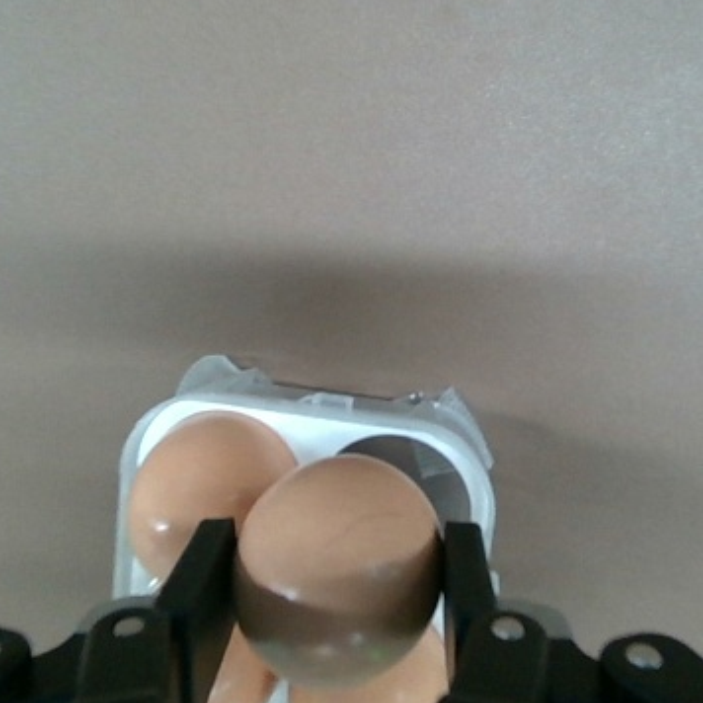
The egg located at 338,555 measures 0.038 m across.
